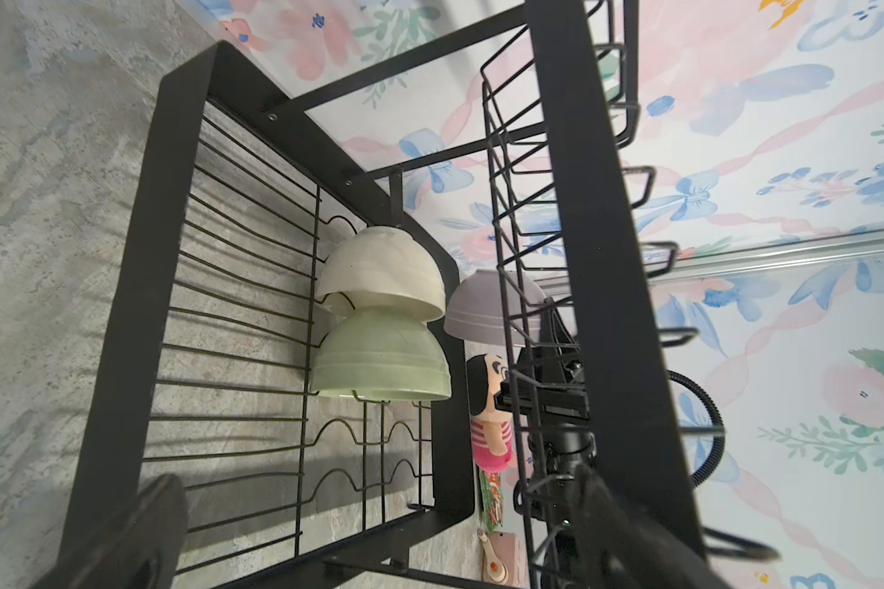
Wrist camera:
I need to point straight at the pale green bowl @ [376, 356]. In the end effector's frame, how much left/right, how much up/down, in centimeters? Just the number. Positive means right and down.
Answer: -0.4, 9.8
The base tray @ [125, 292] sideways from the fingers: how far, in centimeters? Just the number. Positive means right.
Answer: -12.2
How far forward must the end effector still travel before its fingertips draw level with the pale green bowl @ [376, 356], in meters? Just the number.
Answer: 0.162
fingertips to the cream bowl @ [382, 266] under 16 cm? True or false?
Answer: False
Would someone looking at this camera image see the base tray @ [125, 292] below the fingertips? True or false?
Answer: False
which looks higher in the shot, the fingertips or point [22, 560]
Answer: The fingertips
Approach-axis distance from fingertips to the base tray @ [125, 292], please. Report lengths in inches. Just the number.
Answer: 4.1
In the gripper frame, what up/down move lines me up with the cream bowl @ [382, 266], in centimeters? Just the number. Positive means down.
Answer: 5.5
